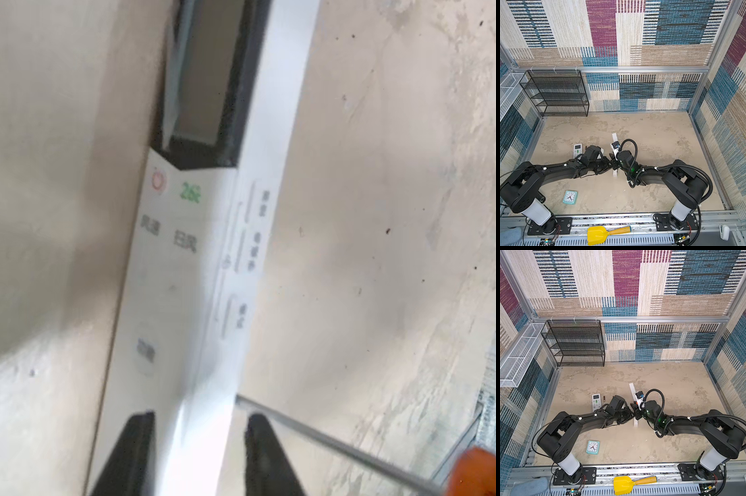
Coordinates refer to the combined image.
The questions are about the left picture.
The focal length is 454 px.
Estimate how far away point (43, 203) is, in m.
0.10
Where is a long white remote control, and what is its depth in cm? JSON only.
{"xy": [283, 105], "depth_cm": 10.8}
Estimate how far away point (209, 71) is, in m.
0.11
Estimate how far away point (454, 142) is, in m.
0.30
